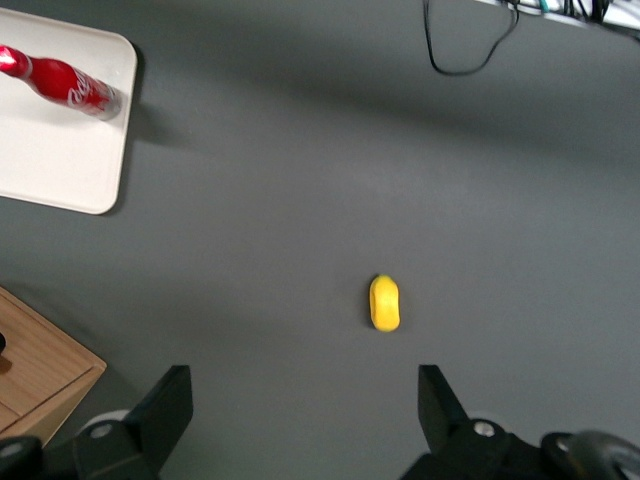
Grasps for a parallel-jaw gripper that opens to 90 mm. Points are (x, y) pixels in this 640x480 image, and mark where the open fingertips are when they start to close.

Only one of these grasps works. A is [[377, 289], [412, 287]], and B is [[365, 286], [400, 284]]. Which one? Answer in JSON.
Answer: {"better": "B", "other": "finger_hits_object"}

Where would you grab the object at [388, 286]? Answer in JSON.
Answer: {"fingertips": [[363, 302], [401, 301]]}

